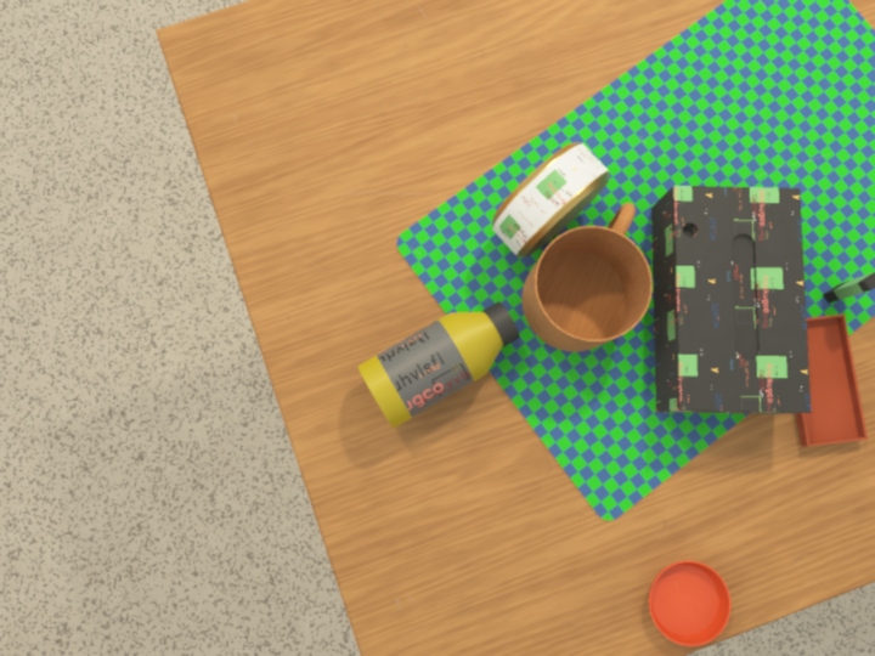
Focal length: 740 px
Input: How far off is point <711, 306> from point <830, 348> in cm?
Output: 12.1 centimetres
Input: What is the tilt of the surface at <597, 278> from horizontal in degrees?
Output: 0°
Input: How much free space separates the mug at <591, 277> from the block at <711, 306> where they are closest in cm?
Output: 2.1 centimetres
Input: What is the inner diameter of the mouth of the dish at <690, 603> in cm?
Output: 5.5 centimetres
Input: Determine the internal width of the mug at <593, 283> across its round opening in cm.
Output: 7.5 centimetres
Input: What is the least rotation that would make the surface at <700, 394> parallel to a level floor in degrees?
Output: 0°
